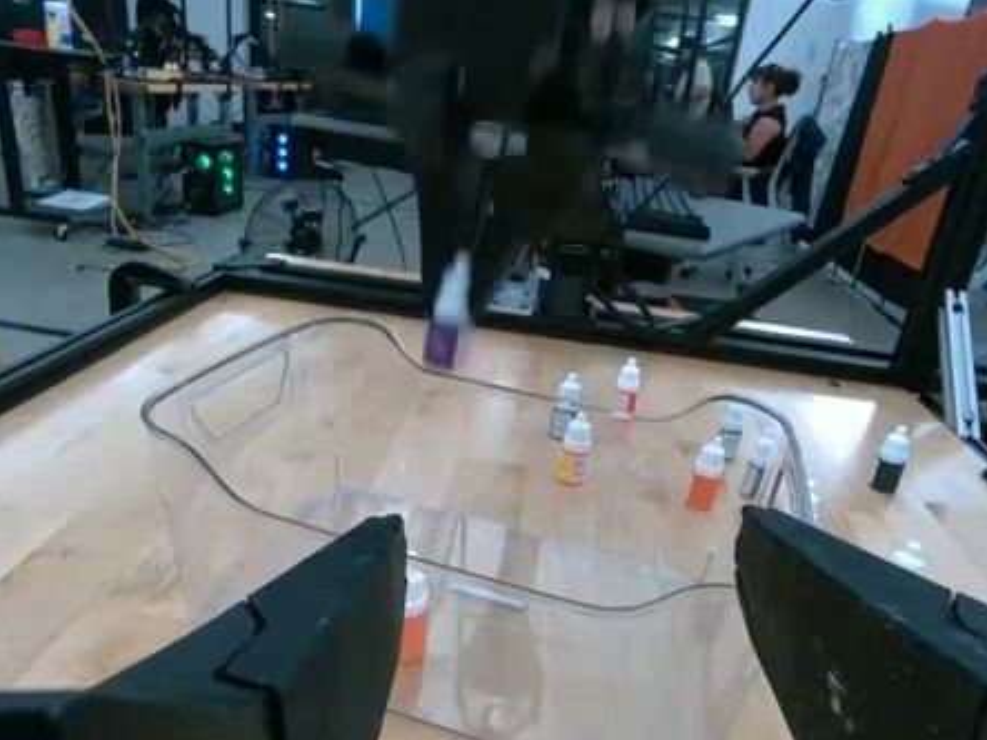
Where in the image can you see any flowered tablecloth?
Can't see any flowered tablecloth
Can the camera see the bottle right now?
Yes
